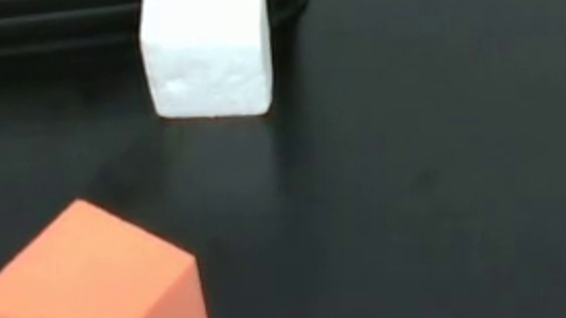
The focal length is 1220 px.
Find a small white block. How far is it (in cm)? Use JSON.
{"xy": [206, 35], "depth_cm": 36.0}
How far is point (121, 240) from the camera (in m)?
0.293
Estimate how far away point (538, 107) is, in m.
0.372
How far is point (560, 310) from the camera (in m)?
0.315
